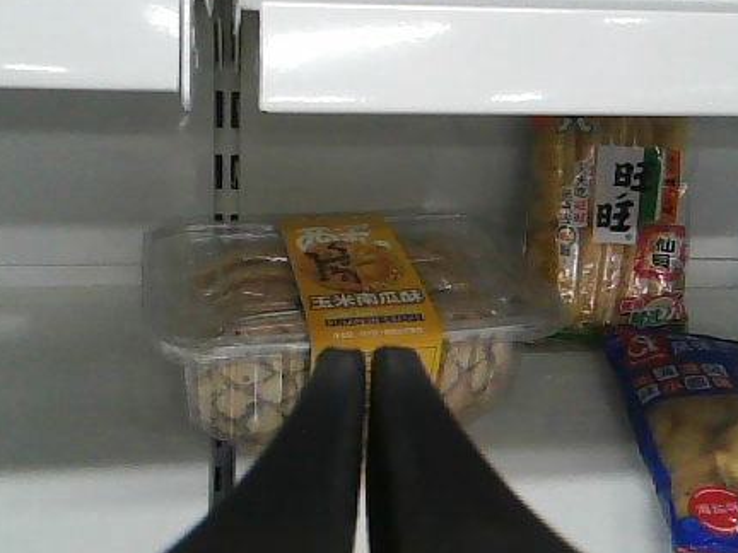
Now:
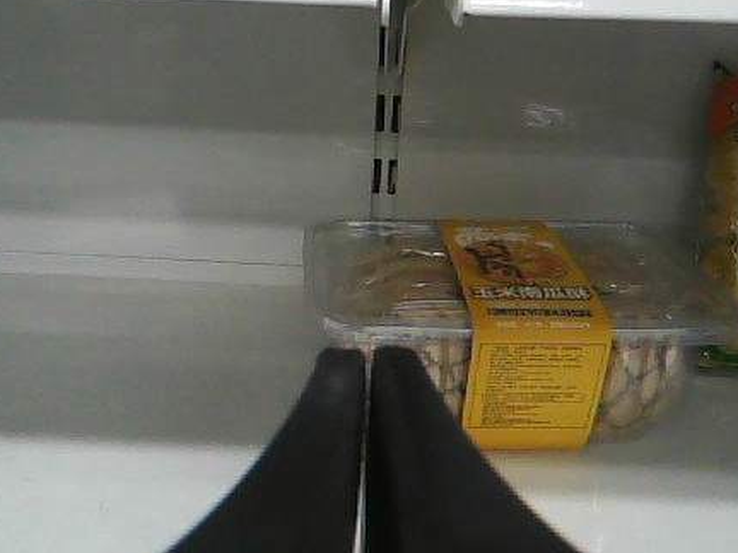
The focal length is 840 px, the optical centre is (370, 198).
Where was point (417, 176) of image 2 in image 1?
[260, 171]
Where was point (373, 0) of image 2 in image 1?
[174, 86]
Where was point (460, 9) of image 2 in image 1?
[259, 103]
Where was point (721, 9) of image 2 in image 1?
[504, 101]
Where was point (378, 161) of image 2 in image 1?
[219, 157]
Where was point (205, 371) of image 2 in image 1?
[45, 387]
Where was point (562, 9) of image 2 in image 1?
[358, 104]
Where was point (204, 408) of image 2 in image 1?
[44, 429]
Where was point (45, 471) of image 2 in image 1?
out of view
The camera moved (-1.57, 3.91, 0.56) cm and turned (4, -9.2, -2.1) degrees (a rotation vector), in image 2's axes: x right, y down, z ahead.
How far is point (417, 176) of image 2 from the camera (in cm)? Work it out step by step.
Match in image 1: (260, 171)
Lens distortion: small
With the camera's turn undone = (260, 171) rotated by (-4, 9.2, 2.1) degrees = (396, 228)
Shift in y = 228 − 176 = 52 px
Pixels from centre = 228 − 198 = 30 px
Depth = (focal length × move down − pixels from centre × move ahead) ÷ shift = (840 × 3.91 − 30 × 0.56) ÷ 52 = (3284.4 − 16.8) ÷ 52 = 3267.6 ÷ 52 = 62.8 cm
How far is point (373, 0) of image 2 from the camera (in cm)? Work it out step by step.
Match in image 1: (174, 86)
Lens distortion: small
With the camera's turn undone = (174, 86) rotated by (-4, 9.2, 2.1) degrees = (316, 143)
Shift in y = 143 − 0 = 143 px
Pixels from centre = 143 − 198 = -55 px
Depth = (focal length × move down − pixels from centre × move ahead) ÷ shift = (840 × 3.91 − (-55) × 0.56) ÷ 143 = (3284.4 − (-30.8)) ÷ 143 = 3315.2 ÷ 143 = 23.2 cm
